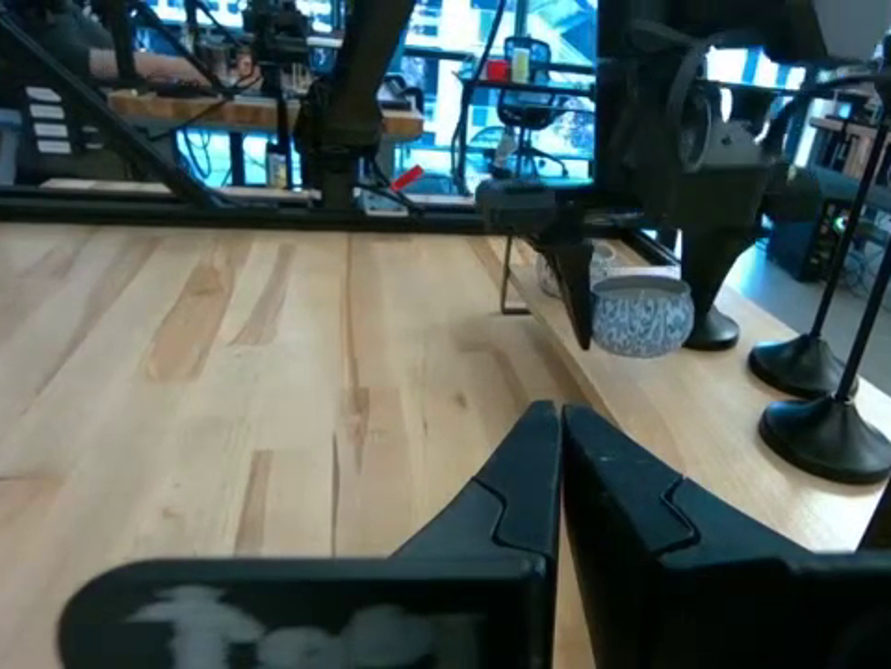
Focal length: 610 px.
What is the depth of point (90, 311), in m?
0.47
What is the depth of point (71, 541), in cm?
27.4
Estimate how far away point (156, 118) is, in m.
1.56
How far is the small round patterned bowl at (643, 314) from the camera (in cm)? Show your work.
Actual size ≈ 5.4 cm
Opposite edges: (594, 316), (693, 316)
Apparent size = 693 - 594 = 99 px
Distance from the camera = focal length × actual size / apparent size = 610 × 5.4 / 99 = 33.3 cm
